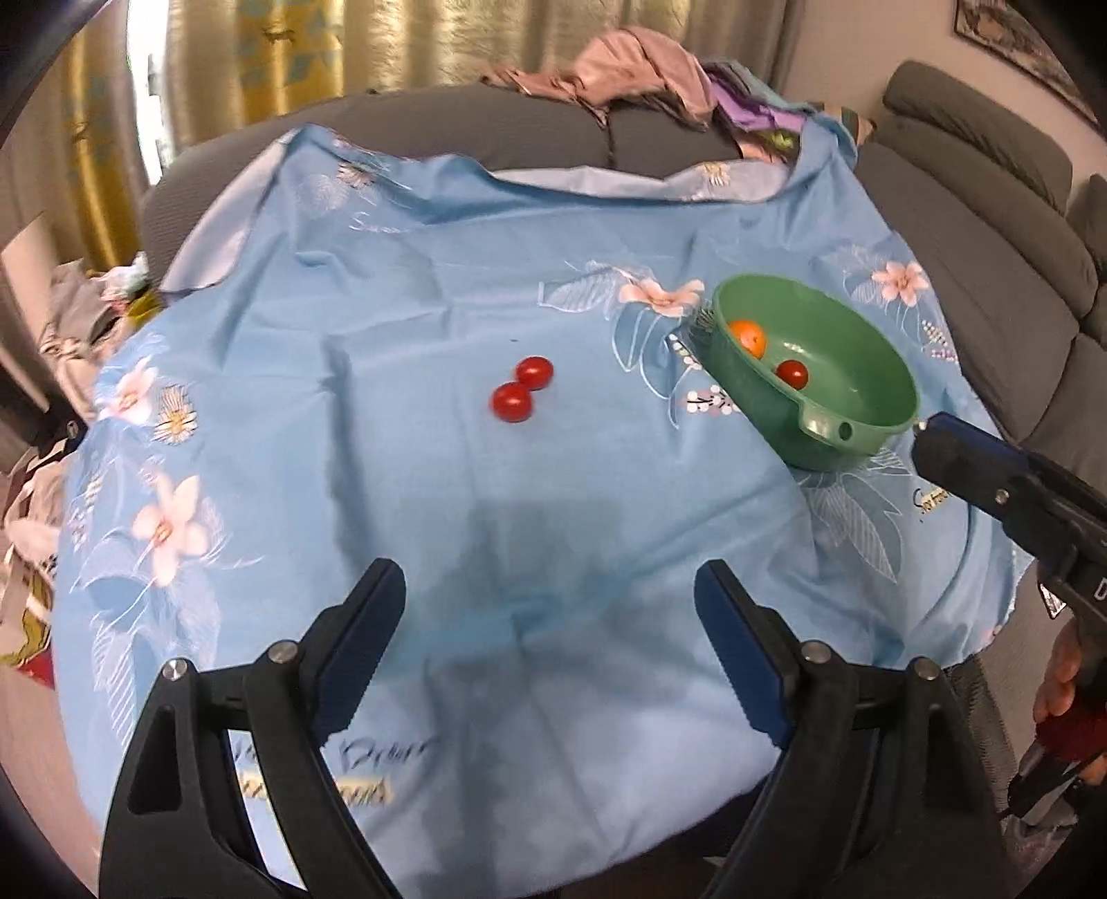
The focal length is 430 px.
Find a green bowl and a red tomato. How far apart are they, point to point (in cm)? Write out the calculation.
Green bowl: at (858, 397), depth ≈ 34.3 cm
Red tomato: at (513, 404), depth ≈ 29.4 cm
Gap in the image plane ≈ 33.4 cm
Depth gap = 34.3 - 29.4 = 4.9 cm
Total distance = sqrt(gap in the image plane^2 + depth gap^2) = sqrt(33.4^2 + 4.9^2) = 33.8 cm
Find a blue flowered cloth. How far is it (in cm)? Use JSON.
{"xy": [297, 426], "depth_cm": 25.7}
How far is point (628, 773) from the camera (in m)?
0.164
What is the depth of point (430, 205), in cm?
49.1
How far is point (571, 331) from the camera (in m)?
0.375
